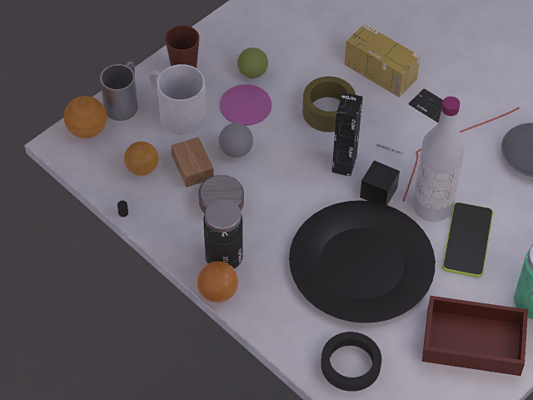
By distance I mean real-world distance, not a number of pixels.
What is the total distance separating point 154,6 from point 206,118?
3.804 feet

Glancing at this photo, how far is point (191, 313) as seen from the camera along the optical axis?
322.3 centimetres

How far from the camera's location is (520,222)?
257.8 centimetres

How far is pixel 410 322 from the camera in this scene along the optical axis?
8.039 ft

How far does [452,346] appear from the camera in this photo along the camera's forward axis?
241.9cm

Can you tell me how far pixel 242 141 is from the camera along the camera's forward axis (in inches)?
102.92

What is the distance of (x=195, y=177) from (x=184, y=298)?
699mm

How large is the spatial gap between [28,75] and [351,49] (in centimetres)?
119.8

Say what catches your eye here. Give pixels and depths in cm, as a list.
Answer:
- jar (223, 232): 240.9 cm
- mug (119, 91): 264.1 cm

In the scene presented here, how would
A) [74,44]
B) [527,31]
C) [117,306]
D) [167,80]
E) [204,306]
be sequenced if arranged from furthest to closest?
[74,44] → [117,306] → [527,31] → [167,80] → [204,306]

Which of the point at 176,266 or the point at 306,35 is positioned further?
the point at 306,35

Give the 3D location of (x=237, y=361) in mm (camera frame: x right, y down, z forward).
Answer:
(-66, 368, 3151)

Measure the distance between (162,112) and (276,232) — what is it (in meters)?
0.333

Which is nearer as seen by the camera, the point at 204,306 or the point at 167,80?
the point at 204,306

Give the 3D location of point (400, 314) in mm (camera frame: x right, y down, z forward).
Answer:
(238, 203, 2443)

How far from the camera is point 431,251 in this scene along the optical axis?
2522 millimetres

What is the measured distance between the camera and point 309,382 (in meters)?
2.378

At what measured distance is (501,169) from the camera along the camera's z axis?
2651mm
